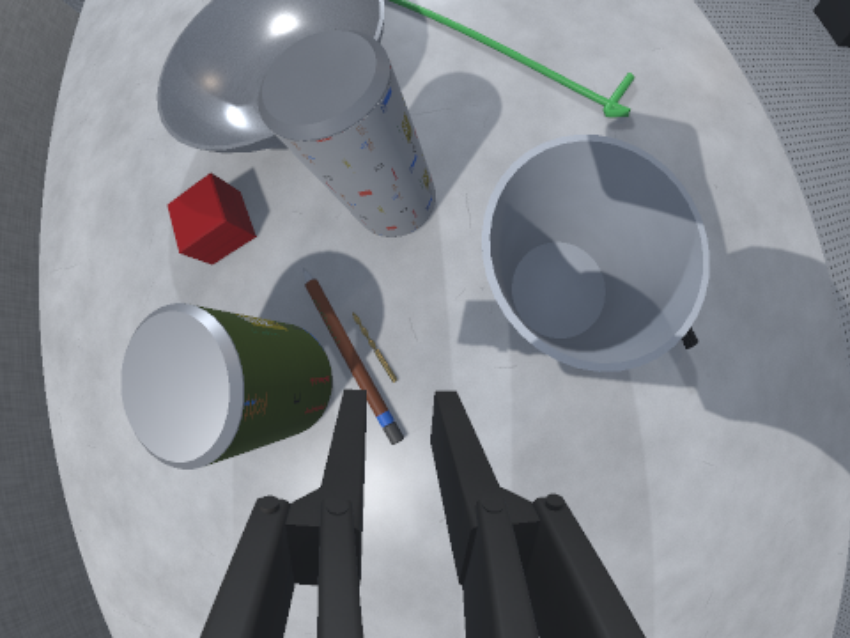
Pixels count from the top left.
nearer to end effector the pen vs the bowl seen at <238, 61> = pen
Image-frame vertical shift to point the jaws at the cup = up
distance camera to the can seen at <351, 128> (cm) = 13.6
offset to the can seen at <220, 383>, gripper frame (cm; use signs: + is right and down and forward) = [-7.0, -0.7, 1.2]
